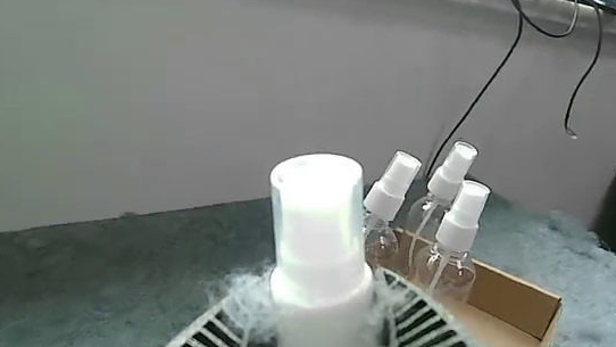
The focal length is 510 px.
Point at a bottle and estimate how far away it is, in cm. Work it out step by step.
Location: (427, 212)
Edges: (408, 250), (464, 142)
Size in pixels = sqrt((464 - 408)**2 + (250 - 142)**2) = 122 px
True size ~ 9.8 cm
Distance from the camera = focal length * true size / size in pixels = 510 * 9.8 / 122 = 41.0 cm
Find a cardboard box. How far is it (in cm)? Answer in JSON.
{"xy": [510, 314], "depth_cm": 43.6}
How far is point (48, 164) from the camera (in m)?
0.44
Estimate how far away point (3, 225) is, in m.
0.44
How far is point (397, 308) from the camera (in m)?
0.11
